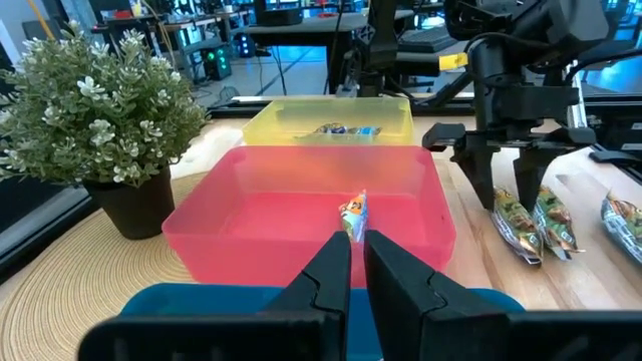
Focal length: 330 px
Prompt: Checking: how far is pixel x=487, y=66 from my camera right now?
a. 10.8 centimetres
b. 34.7 centimetres
c. 62.1 centimetres
d. 19.4 centimetres
Response: b.

Prompt: What is the Euclidean distance between pixel x=384, y=76 and pixel x=487, y=66?
a. 23.8 centimetres
b. 15.6 centimetres
c. 36.5 centimetres
d. 10.2 centimetres
Response: c.

Prompt: Is pixel x=298, y=235 farther from the camera than pixel x=103, y=111, or is it the other way around?
a. pixel x=298, y=235
b. pixel x=103, y=111
Response: a.

Prompt: Which is the more distant of pixel x=384, y=76 and pixel x=223, y=37?
a. pixel x=384, y=76
b. pixel x=223, y=37
Response: b.

Prompt: Could you estimate how far pixel x=65, y=93 is from the camera?
a. 68.6 centimetres
b. 28.4 centimetres
c. 44.1 centimetres
d. 18.3 centimetres
Response: b.

Prompt: Could you check if pixel x=536, y=265 is closer to the camera than 20 centimetres?
a. Yes
b. No
Response: b.

